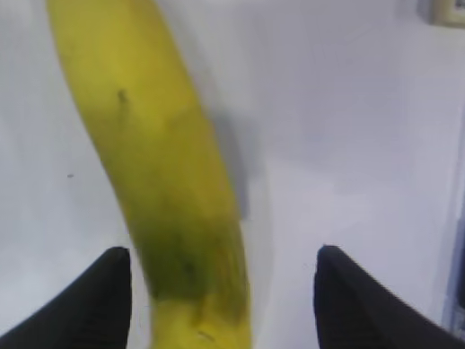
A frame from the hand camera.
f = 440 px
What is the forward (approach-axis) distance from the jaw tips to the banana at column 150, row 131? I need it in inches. 0.3 inches
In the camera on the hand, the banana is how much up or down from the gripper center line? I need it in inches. 1.5 inches up
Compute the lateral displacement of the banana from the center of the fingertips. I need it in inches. 0.8 inches to the left
